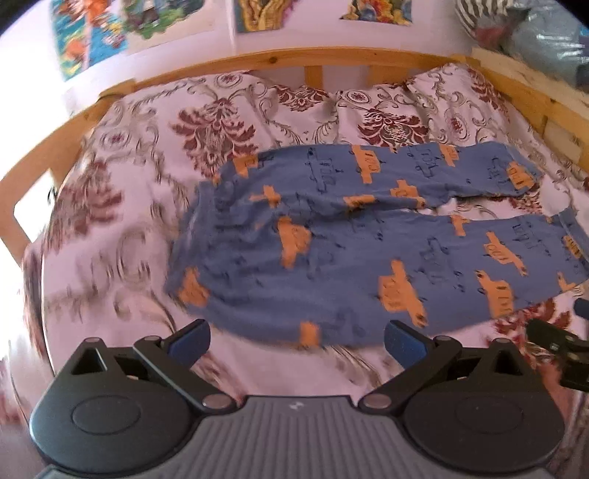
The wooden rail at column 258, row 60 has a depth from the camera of 56 cm.
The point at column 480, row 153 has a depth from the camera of 44 cm.
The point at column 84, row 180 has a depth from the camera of 30 cm.
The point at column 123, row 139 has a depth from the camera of 37 cm.
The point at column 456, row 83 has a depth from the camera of 50 cm.
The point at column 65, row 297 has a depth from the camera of 19 cm.
